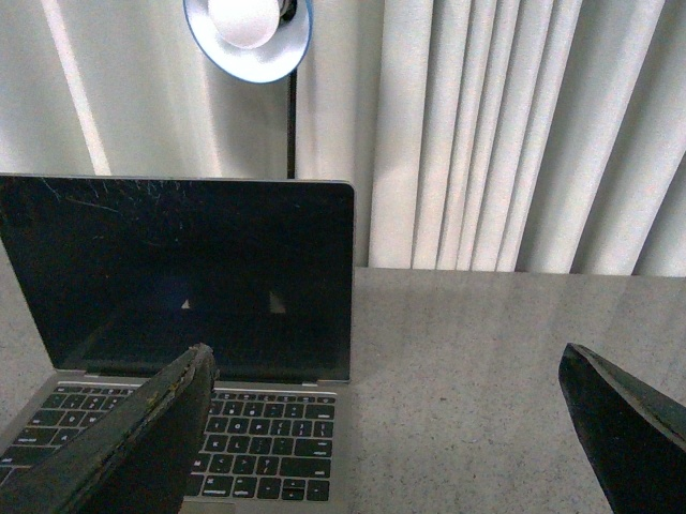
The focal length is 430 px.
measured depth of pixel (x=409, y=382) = 44.2 cm.
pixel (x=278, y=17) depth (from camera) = 36.1 cm.
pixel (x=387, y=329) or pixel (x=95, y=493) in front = Pixel (x=95, y=493).
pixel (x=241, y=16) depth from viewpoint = 34.8 cm.
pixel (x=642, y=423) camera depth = 7.6 cm.
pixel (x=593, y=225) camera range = 62.2 cm.
